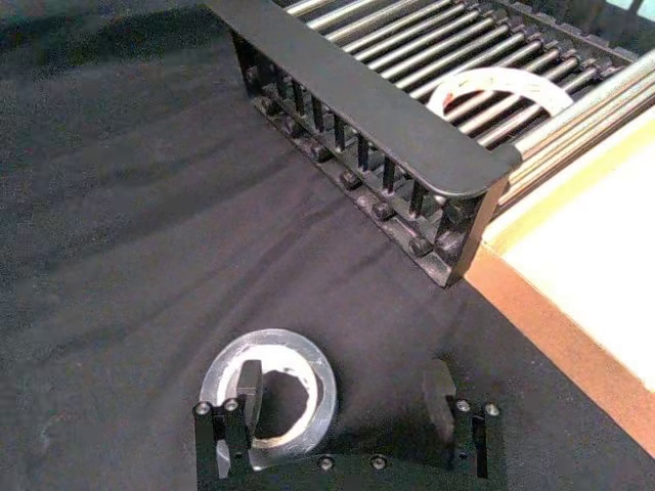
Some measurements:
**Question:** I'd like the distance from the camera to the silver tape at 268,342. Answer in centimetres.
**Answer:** Approximately 18.7 cm.

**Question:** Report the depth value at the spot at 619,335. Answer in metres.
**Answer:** Approximately 0.195 m.

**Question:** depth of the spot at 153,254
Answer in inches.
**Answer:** Approximately 9.7 in.

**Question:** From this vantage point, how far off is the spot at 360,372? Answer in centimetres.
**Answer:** Approximately 19.7 cm.

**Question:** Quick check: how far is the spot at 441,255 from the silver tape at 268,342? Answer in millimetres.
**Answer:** Approximately 97 mm.

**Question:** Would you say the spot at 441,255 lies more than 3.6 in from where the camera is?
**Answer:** Yes.

